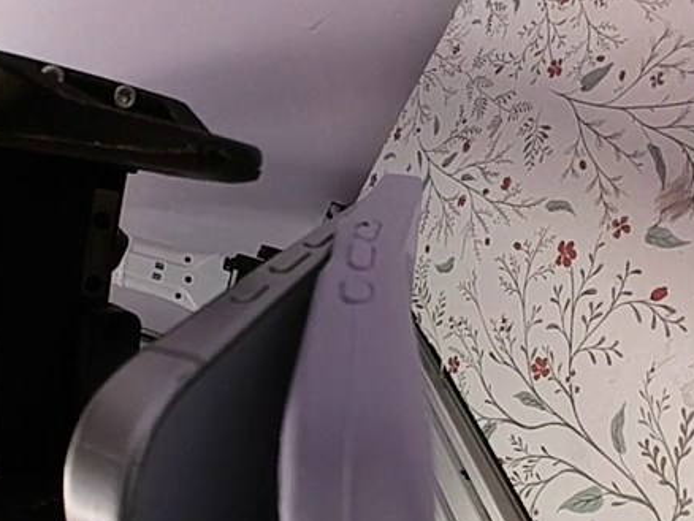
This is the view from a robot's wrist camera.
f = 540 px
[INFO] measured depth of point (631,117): 31 cm
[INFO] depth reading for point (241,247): 74 cm
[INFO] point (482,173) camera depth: 45 cm
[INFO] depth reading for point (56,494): 12 cm
